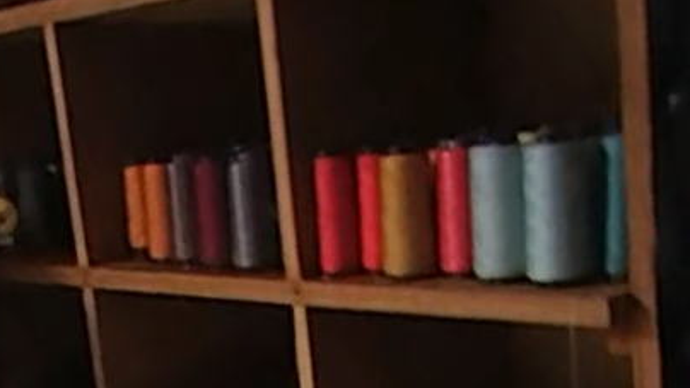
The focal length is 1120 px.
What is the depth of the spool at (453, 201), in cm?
92.5
